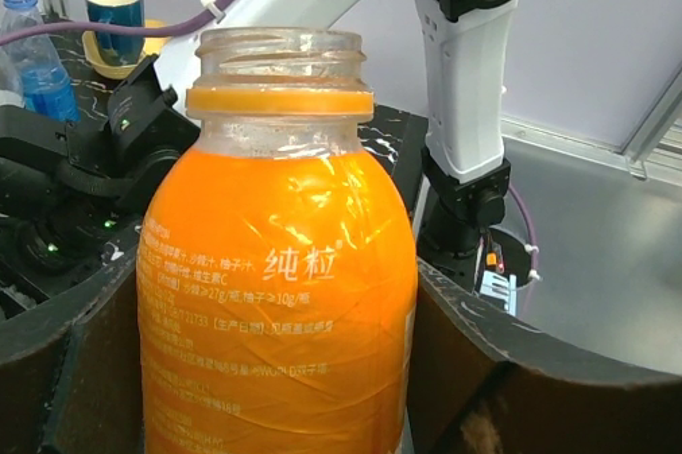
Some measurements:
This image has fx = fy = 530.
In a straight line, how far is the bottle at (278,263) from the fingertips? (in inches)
2.2in.
